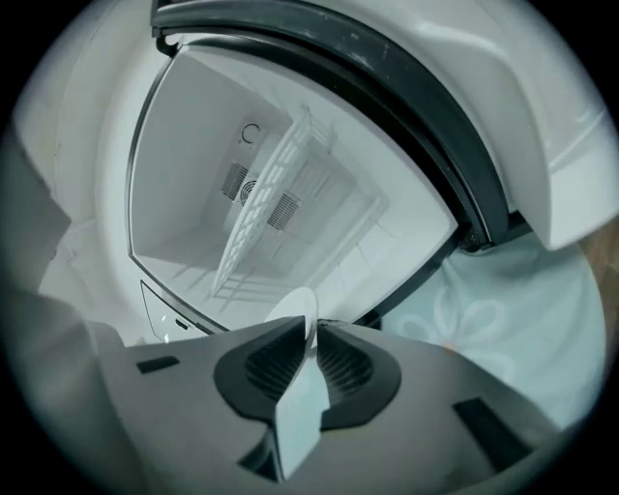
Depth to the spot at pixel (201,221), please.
approximately 37.1 cm
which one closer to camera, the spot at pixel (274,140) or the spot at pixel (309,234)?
the spot at pixel (274,140)
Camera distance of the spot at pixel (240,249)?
approximately 26.9 cm
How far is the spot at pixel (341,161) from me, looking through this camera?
approximately 26.0 cm
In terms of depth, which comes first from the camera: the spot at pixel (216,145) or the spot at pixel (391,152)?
the spot at pixel (391,152)
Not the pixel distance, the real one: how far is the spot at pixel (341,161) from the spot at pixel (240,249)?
approximately 26.3 cm
